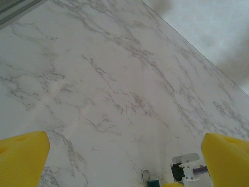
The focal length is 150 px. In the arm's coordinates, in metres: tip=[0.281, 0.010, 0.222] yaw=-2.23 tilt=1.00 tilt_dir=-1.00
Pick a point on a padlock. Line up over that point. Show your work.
Padlock: pixel (150, 181)
Spot straight below the gripper: (70, 151)
Error right in the image ≈ 0.163 m
Error up in the image ≈ -0.054 m
Image right, in the arm's axes = (cos(yaw), sin(yaw)) = (cos(-2.23), sin(-2.23)) = (-0.612, -0.790)
Image up, in the arm's axes = (-sin(yaw), cos(yaw)) = (0.790, -0.612)
Move = error right · image right + error up · image up = 0.163 · (-0.612, -0.790) + (-0.054) · (0.790, -0.612) = (-0.142, -0.096) m
Goal = tip + move = (0.281, 0.010) + (-0.142, -0.096) = (0.139, -0.086) m
Length of the move = √((-0.142)² + (-0.096)²) = 0.171 m
Lined up before moving (within 0.02 m)? 0.171 ≥ 0.02, so no
